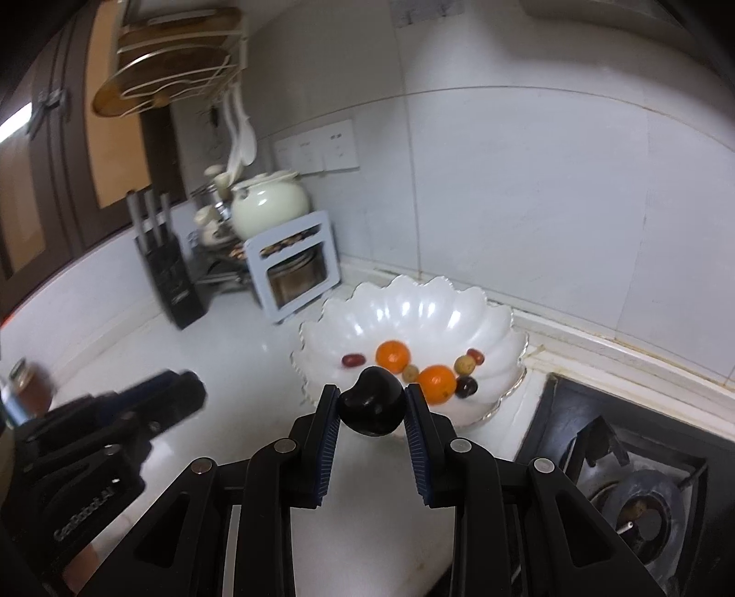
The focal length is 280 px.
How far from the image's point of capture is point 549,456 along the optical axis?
0.230 m

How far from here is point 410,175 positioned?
394mm

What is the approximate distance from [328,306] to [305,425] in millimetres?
324

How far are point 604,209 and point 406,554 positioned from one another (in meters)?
0.417

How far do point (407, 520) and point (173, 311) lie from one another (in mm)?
600

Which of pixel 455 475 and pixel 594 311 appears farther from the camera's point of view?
pixel 594 311

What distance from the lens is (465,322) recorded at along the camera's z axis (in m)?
0.400

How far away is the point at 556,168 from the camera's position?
251mm

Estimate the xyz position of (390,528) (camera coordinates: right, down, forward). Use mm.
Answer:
(17, 195, 205)

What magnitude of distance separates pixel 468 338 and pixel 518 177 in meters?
0.234

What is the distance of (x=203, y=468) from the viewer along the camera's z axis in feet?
0.201

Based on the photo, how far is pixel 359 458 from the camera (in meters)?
0.275

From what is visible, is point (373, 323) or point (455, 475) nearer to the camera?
point (455, 475)

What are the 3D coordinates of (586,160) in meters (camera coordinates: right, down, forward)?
(0.247, -0.178, 0.218)

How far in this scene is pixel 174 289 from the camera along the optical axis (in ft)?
1.683

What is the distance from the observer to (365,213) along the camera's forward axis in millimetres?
492

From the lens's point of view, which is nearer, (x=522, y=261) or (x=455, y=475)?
(x=455, y=475)
